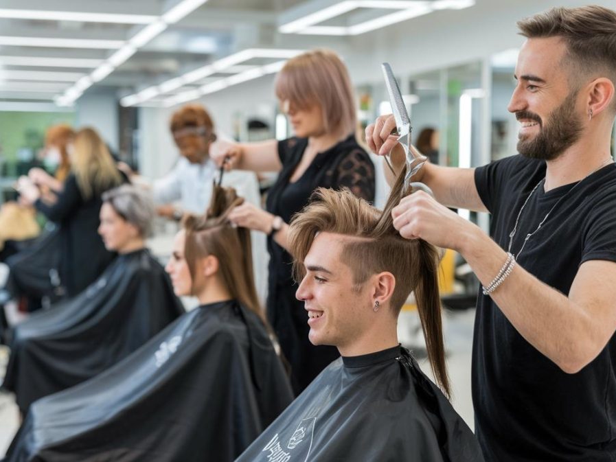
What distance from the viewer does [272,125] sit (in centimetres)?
1028

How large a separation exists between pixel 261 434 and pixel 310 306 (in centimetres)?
37

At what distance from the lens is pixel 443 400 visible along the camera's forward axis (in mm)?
1363

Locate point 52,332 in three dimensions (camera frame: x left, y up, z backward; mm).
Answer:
(1129, -450, -3565)

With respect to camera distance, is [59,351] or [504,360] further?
[59,351]

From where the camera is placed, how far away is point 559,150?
128 cm

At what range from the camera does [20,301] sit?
22.1ft

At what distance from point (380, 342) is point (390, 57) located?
19.8 ft

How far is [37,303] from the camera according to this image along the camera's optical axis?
5.90 meters

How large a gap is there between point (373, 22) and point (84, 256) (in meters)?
2.48

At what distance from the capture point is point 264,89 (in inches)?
417

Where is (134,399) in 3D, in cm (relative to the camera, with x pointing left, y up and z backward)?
(48, -47, -221)

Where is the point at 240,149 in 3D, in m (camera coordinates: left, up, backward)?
(0.21, 0.25, -2.47)

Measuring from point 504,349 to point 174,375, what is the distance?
1184mm

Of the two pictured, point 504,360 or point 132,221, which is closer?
point 504,360

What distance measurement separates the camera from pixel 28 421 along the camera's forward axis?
7.59 ft

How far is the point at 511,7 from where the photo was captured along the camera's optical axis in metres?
5.33

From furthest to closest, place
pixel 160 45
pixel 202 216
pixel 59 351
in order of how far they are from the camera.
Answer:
1. pixel 160 45
2. pixel 59 351
3. pixel 202 216

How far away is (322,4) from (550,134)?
151 inches

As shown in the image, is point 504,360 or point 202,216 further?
point 202,216

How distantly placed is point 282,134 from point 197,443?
7502 millimetres

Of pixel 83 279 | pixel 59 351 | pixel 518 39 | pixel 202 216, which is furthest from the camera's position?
pixel 518 39

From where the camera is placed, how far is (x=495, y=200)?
155 cm
